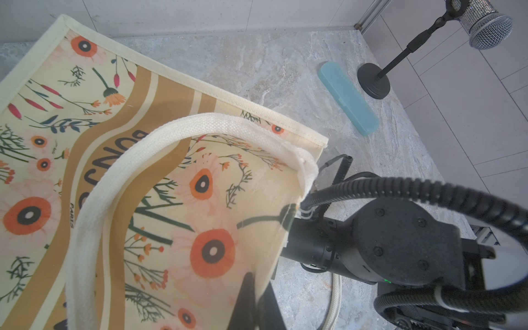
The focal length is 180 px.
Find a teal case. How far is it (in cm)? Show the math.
Location: (334, 78)
Edges: (323, 63), (373, 131)
Span in pixels = √((373 - 323)² + (131 - 63)²) = 84 px
True span ≈ 22.2 cm
Depth = focal length × true span / span in pixels = 180 × 22.2 / 84 = 47.6 cm
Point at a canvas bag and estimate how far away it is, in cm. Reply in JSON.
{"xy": [87, 100], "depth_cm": 25.6}
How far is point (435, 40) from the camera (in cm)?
52.6
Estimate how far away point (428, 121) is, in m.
0.584
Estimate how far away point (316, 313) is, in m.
0.328
